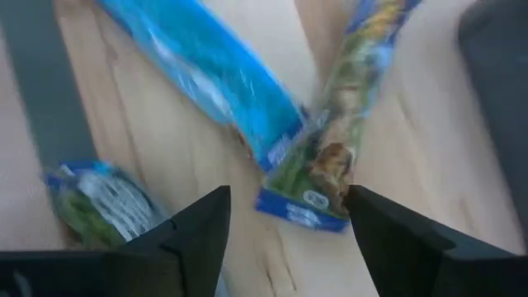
If the arms must not cross, with one working from the image's left and the other from its right, which object goes to the right arm, the blue-and-green bar seen at (325, 161) or the plain blue bar seen at (206, 70)?
=> the blue-and-green bar
Using only one horizontal arrow key, which one, right or left, walks a crosshair from the plain blue bar seen at (206, 70) onto the blue-and-green bar seen at (325, 161)?
=> right
